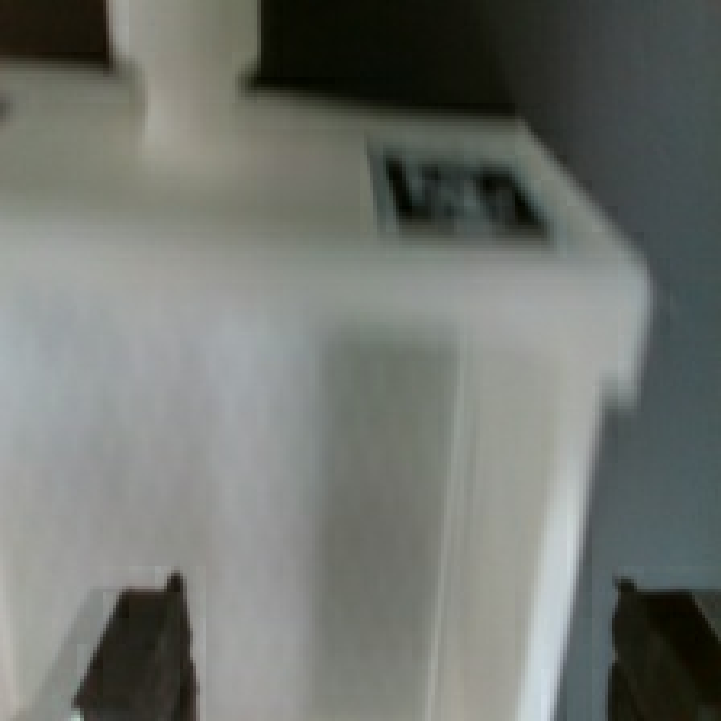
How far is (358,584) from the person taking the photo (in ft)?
0.380

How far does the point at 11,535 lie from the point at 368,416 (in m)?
0.077

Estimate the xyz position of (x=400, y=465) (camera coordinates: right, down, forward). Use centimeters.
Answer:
(0.8, 1.3, 10.9)

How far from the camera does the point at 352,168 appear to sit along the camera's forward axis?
75 millimetres

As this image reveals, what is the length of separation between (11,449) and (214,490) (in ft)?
0.132

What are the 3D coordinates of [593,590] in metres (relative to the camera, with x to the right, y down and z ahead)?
(0.055, 0.032, 0.124)

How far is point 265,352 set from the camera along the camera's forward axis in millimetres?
101

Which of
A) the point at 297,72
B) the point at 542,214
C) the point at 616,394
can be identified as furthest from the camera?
the point at 616,394

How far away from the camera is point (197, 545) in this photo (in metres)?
0.111

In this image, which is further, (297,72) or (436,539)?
(436,539)

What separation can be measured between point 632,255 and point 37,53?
113 millimetres

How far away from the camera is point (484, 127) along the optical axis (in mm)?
94

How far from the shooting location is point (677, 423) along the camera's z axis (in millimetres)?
114

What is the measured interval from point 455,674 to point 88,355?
3.35 inches

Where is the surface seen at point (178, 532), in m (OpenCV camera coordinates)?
(-0.040, 0.022, 0.110)

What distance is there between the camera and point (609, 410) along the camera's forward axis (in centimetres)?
11.2

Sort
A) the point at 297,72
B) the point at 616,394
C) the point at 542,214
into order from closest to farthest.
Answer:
the point at 542,214 < the point at 297,72 < the point at 616,394

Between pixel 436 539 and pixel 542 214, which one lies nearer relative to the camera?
pixel 542 214

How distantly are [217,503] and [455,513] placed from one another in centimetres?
5.1

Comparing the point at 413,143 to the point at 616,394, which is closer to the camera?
the point at 413,143

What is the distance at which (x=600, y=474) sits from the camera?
116 millimetres

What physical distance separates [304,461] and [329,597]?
0.81 inches

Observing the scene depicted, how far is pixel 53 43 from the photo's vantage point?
0.088 metres
